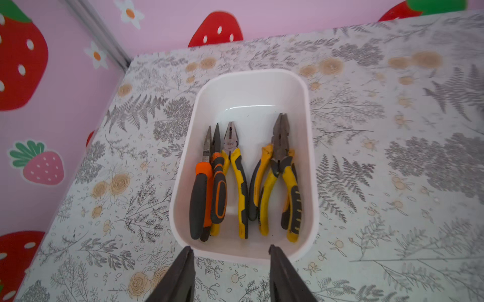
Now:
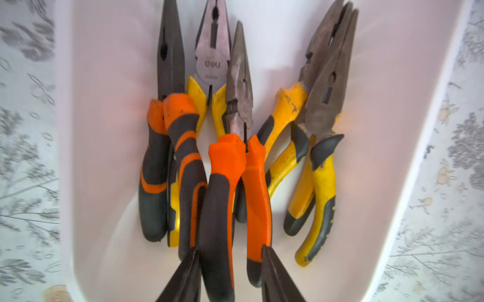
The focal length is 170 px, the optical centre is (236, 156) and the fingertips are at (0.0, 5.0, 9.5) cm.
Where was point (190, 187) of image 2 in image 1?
[217, 182]
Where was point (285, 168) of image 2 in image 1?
[268, 179]
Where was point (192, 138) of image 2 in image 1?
[220, 166]
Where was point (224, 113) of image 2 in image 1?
[235, 160]
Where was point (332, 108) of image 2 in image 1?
[282, 147]
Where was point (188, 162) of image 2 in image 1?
[217, 173]
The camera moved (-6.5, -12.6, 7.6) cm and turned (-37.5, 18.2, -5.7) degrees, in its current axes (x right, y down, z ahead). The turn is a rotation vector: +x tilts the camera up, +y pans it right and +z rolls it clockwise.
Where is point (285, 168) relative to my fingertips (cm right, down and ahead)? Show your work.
In image 1: (268, 179)
Lens distortion: small
Corrected for the turn = (268, 179) rotated by (37.5, -18.2, 5.7) degrees = (216, 59)
Parallax in y = 59 − 168 = -109 px
Pixels from centre = 59 − 156 = -97 px
Depth = (focal length × move down − pixels from centre × move ahead) ÷ parallax = (170 × (-12.6) − (-97) × 7.6) ÷ (-109) = (-2142 − (-737.2)) ÷ (-109) = -1404.8 ÷ (-109) = 12.9 cm
Right of the camera = (x − centre x) × depth ÷ focal length = (285 − 236) × 12.9 ÷ 170 = 3.7 cm
Down from the camera = (y − centre y) × depth ÷ focal length = (168 − 156) × 12.9 ÷ 170 = 0.9 cm
From the fingertips = (right, down, depth) − fingertips = (3.7, 0.9, 12.9) − (0.0, 5.0, 9.5) = (3.7, -4.1, 3.4) cm
If I closed now, would that point be between the fingertips? no
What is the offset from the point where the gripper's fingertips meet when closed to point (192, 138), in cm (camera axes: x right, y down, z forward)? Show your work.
In image 1: (220, 166)
Lens distortion: small
Corrected for the turn = (220, 166) rotated by (37.5, -18.2, 5.7) degrees = (155, 28)
Parallax in y = 28 − 138 = -110 px
Pixels from centre = 28 − 156 = -128 px
Depth = (focal length × move down − pixels from centre × move ahead) ÷ parallax = (170 × (-12.6) − (-128) × 7.6) ÷ (-110) = (-2142 − (-972.8)) ÷ (-110) = -1169.2 ÷ (-110) = 10.6 cm
Right of the camera = (x − centre x) × depth ÷ focal length = (192 − 236) × 10.6 ÷ 170 = -2.7 cm
Down from the camera = (y − centre y) × depth ÷ focal length = (138 − 156) × 10.6 ÷ 170 = -1.1 cm
From the fingertips = (right, down, depth) − fingertips = (-2.7, -1.1, 10.6) − (0.0, 5.0, 9.5) = (-2.7, -6.1, 1.1) cm
If I closed now, would that point be between the fingertips? no
